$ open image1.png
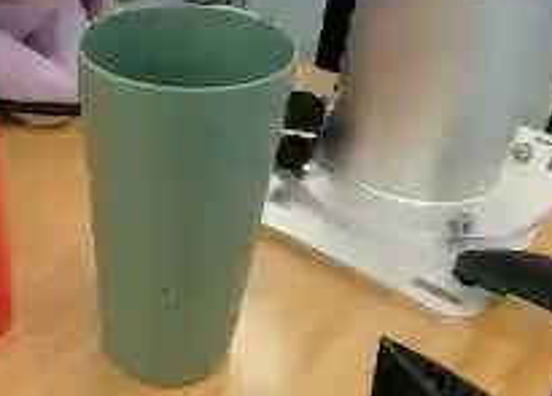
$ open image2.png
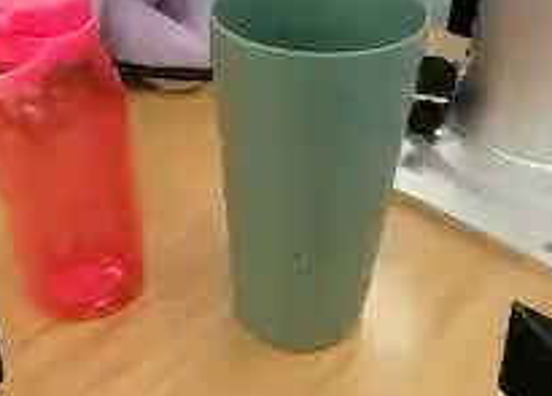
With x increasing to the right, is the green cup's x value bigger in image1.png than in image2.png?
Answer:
No
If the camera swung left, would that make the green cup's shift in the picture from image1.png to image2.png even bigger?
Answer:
Yes
